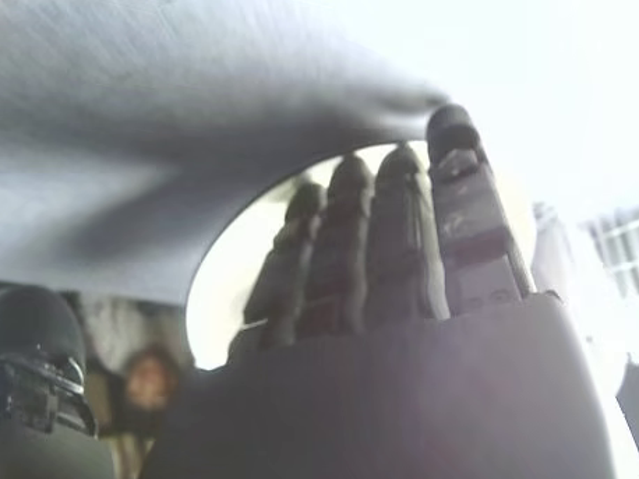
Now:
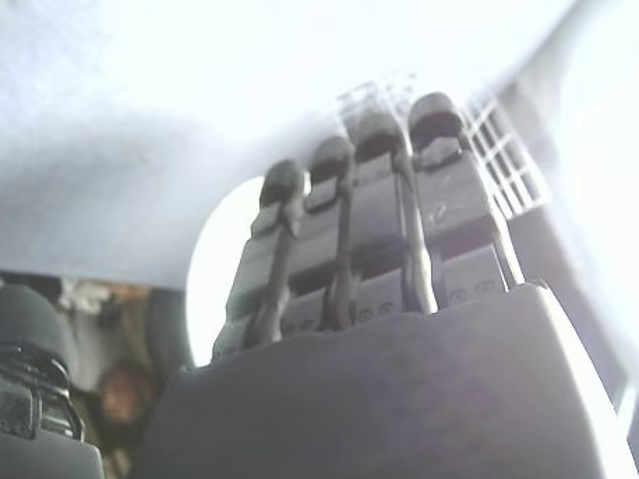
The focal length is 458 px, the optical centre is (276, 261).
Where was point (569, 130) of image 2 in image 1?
out of view
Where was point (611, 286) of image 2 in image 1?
out of view
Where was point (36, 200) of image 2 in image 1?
[168, 253]
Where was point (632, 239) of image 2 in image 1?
out of view
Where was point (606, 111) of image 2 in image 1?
out of view
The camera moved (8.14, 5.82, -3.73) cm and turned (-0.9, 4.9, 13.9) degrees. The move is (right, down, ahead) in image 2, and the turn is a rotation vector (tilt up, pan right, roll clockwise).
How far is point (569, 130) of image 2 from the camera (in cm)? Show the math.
In image 1: out of view, so can't triangulate
Depth by eye ≈ 57.9 cm
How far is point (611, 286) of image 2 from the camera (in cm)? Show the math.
In image 1: out of view, so can't triangulate
Depth by eye ≈ 62.8 cm
